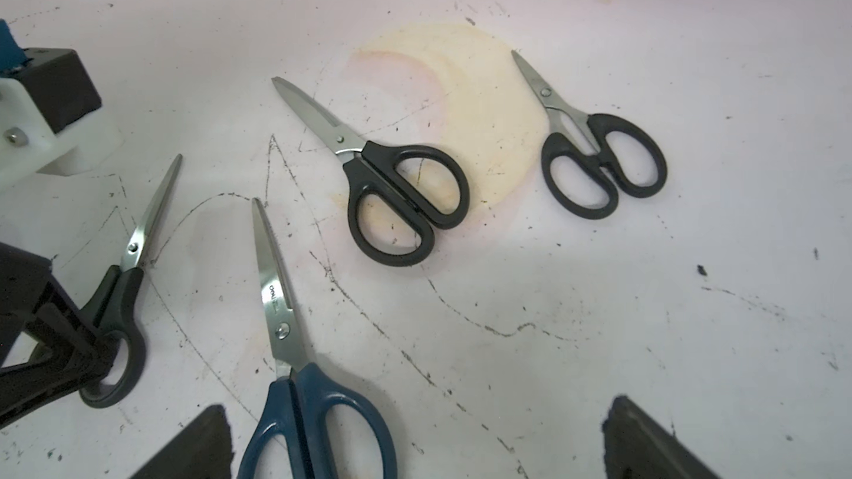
Aligning the TCP with the blue-handled scissors located at (306, 393) requires a shift to the left.
Along the camera's viewing axis, the blue-handled scissors located at (306, 393) is 17.8 cm out.
